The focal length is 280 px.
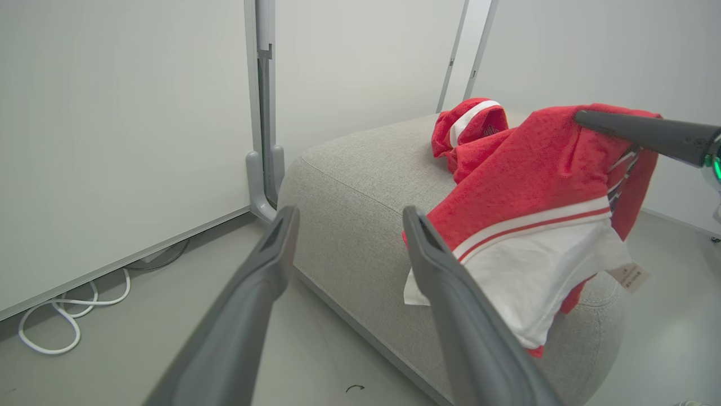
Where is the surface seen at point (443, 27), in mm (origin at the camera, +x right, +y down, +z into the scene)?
(373, -752, 1222)

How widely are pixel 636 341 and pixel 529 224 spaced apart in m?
0.724

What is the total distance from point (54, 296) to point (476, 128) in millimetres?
820

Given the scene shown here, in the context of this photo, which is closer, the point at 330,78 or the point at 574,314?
the point at 574,314

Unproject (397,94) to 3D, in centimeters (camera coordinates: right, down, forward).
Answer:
(16.0, -42.8, 117.4)

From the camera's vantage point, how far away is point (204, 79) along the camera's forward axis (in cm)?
57.0

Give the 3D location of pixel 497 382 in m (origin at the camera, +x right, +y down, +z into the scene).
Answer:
(0.024, 0.033, 0.047)

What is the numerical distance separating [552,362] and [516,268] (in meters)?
0.134

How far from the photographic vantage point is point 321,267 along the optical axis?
1.622 ft

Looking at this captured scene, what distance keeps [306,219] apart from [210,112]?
1.153 feet

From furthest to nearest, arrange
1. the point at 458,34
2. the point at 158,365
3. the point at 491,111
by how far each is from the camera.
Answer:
1. the point at 458,34
2. the point at 158,365
3. the point at 491,111

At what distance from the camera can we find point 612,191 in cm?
20.2

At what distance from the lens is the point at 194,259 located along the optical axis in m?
0.705

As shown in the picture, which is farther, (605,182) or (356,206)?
(356,206)

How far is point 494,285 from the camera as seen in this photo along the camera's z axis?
25.2cm

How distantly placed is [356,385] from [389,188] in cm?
36.5

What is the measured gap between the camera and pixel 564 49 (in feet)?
3.511

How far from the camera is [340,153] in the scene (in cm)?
50.4

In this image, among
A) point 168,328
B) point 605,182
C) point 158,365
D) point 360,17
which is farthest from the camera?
point 360,17

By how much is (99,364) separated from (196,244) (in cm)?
33.2

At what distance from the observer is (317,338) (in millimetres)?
561

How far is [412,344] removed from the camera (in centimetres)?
39.5
